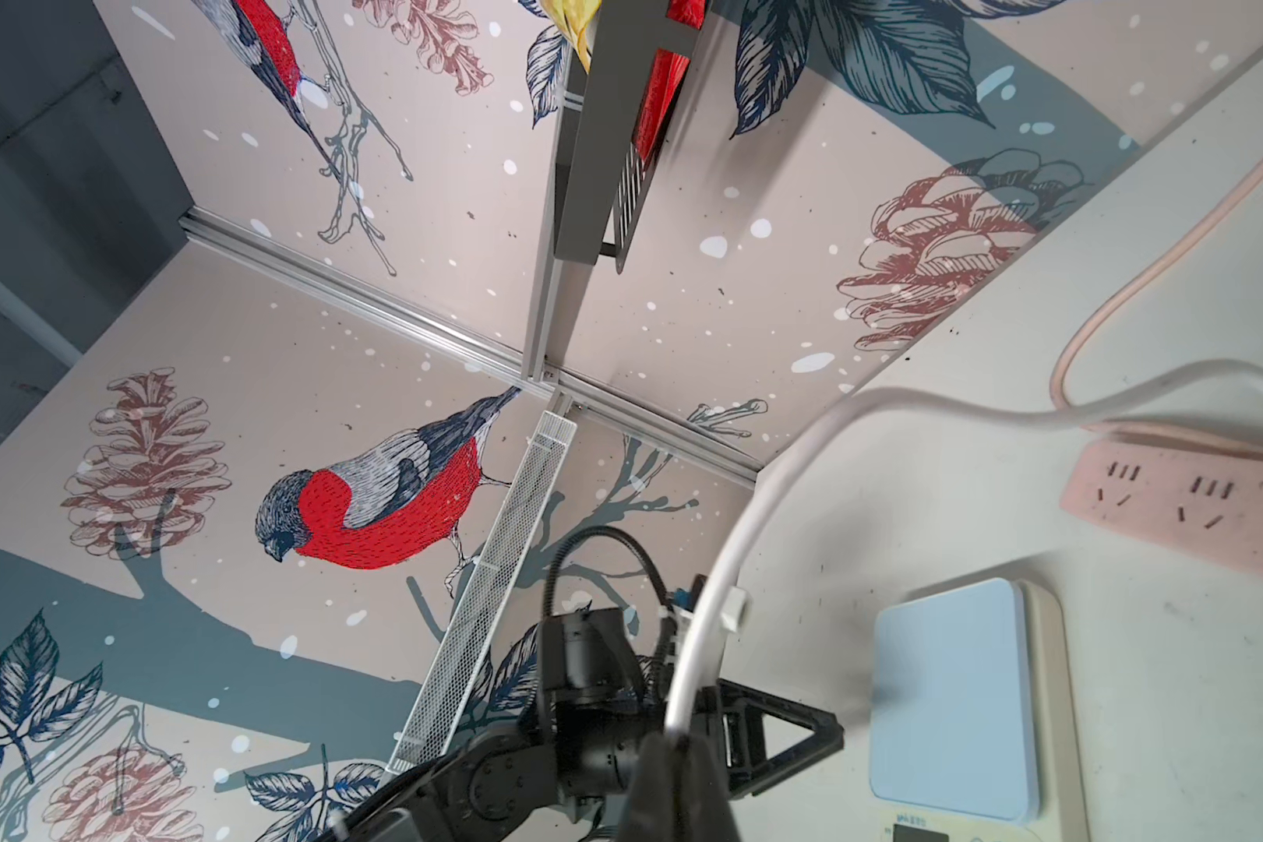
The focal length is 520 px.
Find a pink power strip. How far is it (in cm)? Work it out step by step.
Position in the image: (1215, 508)
Edge pixels: (1223, 563), (1253, 460)
Span in pixels = √((1253 - 1223)² + (563 - 460)²) = 107 px
True span ≈ 4.5 cm
Depth = focal length × true span / span in pixels = 520 × 4.5 / 107 = 21.9 cm
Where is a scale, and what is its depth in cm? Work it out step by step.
Position in the image: (976, 780)
Edge pixels: (870, 778), (1077, 752)
Span in pixels = √((1077 - 870)² + (778 - 752)²) = 209 px
True span ≈ 12.8 cm
Depth = focal length × true span / span in pixels = 520 × 12.8 / 209 = 31.8 cm
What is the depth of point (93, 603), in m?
0.60
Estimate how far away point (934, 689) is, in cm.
34.5
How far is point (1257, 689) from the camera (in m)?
0.23
